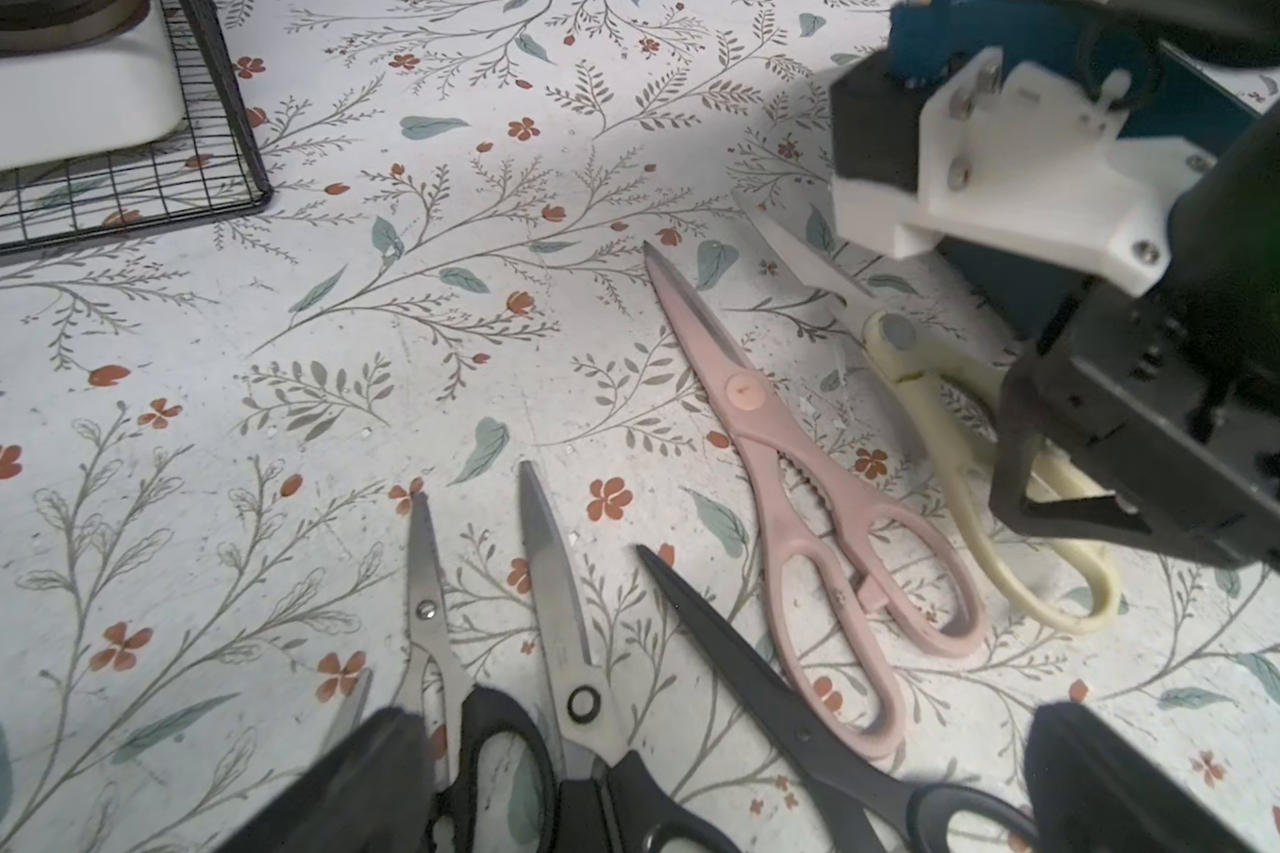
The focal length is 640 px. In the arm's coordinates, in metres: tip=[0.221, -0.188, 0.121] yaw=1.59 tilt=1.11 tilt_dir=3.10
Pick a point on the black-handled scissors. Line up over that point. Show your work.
Black-handled scissors: pixel (850, 788)
Where the gripper would land: (675, 801)
Offset right in the image ≈ 0.053 m
Offset up in the image ≈ 0.004 m
Image right, in the arm's axes = (cos(yaw), sin(yaw)) = (cos(1.59), sin(1.59)) = (-0.019, 1.000)
Image up, in the arm's axes = (-sin(yaw), cos(yaw)) = (-1.000, -0.019)
Move = offset right · image right + offset up · image up = 0.053 · (-0.019, 1.000) + 0.004 · (-1.000, -0.019) = (-0.005, 0.053) m
Goal = tip + move = (0.221, -0.188) + (-0.005, 0.053) = (0.216, -0.135) m
Distance to move = √((-0.005)² + 0.053²) = 0.053 m
Lined up to begin with (within 0.02 m)? 0.053 ≥ 0.02, so no
